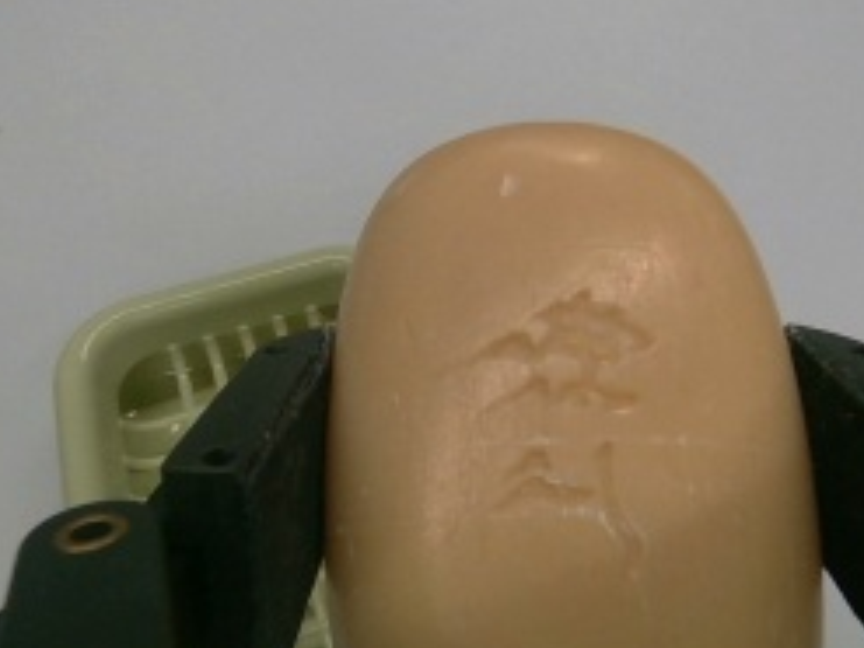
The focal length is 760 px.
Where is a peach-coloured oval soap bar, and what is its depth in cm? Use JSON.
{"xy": [575, 541], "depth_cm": 7.3}
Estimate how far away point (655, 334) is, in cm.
8.0
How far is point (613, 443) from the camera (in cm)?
7.6
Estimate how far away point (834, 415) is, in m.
0.08
